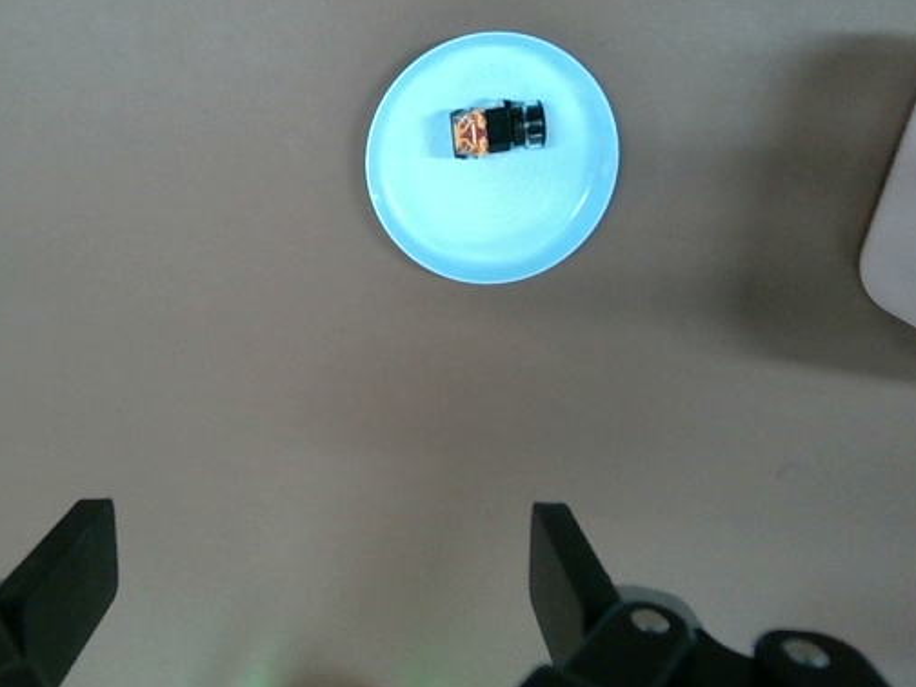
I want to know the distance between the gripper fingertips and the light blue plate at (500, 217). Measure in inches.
Something like 16 inches.

